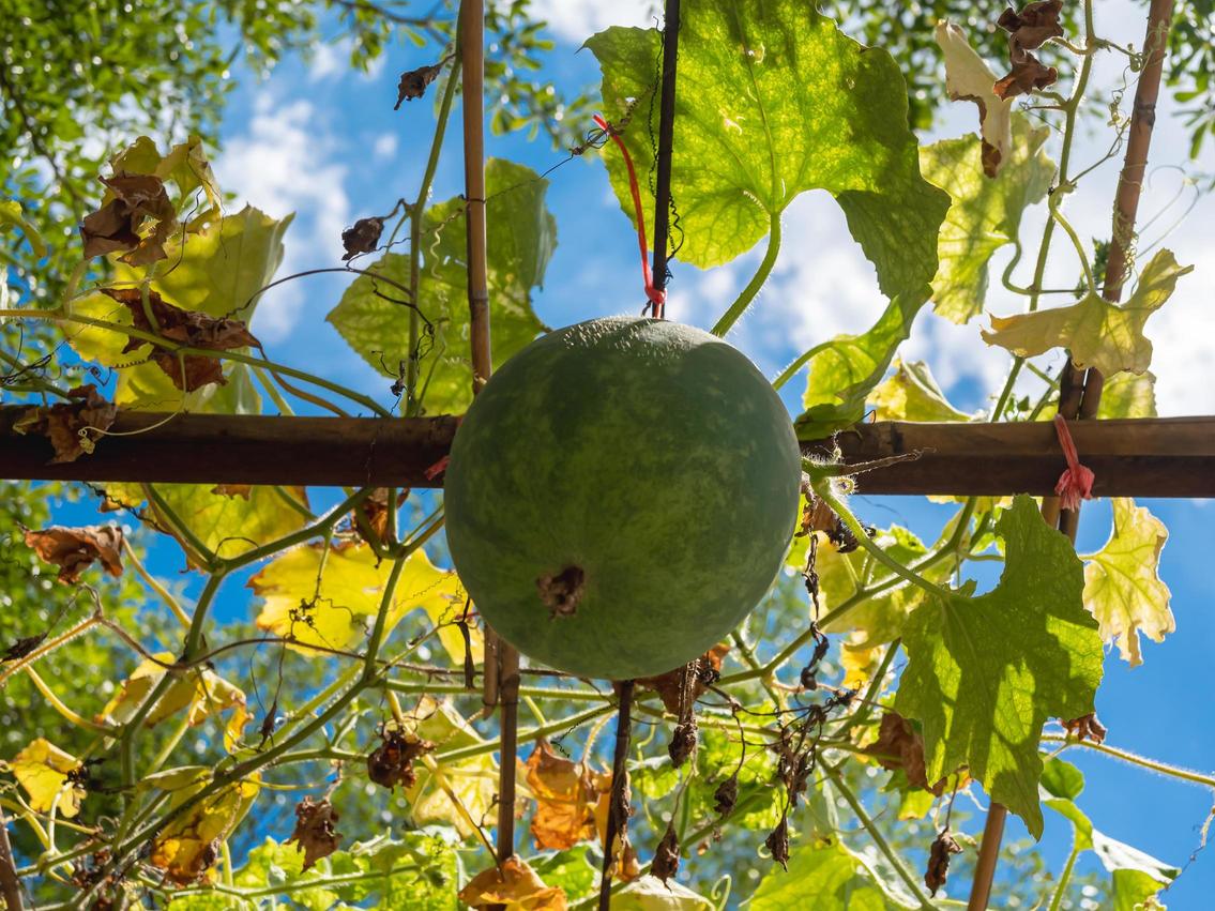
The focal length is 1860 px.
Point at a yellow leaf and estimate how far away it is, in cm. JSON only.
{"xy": [354, 597], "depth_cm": 136.1}
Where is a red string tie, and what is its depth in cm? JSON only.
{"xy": [638, 218], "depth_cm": 107.9}
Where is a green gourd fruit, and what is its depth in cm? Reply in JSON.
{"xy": [621, 497], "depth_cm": 87.3}
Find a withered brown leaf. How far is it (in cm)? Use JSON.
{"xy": [181, 335], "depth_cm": 112.5}
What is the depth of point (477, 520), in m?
0.898
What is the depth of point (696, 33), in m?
1.059
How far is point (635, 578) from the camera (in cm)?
87.4
